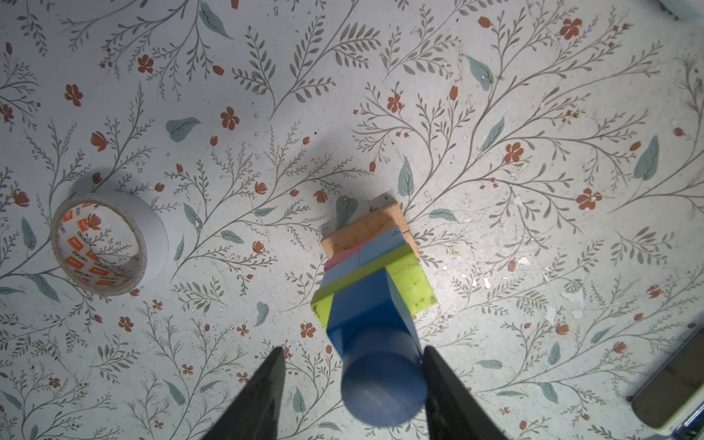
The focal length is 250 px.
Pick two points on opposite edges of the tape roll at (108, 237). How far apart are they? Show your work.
Actual span ~ 8.7 cm
Opposite edges: (100, 194), (120, 294)
Apparent span = sqrt((120 - 100)**2 + (294 - 194)**2) = 102 px
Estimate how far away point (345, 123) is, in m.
0.211
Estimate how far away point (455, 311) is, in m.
0.239
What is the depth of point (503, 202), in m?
0.216
